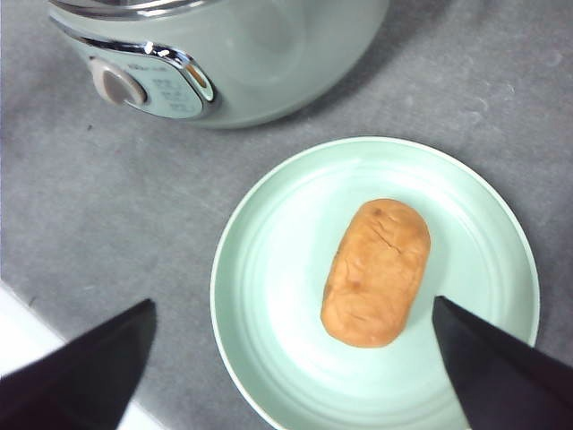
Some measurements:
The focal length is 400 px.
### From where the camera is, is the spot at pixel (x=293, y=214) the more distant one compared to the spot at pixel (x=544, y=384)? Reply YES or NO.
YES.

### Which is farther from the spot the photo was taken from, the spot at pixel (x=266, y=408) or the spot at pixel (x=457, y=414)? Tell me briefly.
That's the spot at pixel (x=266, y=408).

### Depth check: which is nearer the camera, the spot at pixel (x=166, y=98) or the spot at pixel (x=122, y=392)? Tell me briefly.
That's the spot at pixel (x=122, y=392).

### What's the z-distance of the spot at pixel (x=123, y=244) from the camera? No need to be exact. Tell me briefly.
The camera is 33cm from the spot at pixel (x=123, y=244).

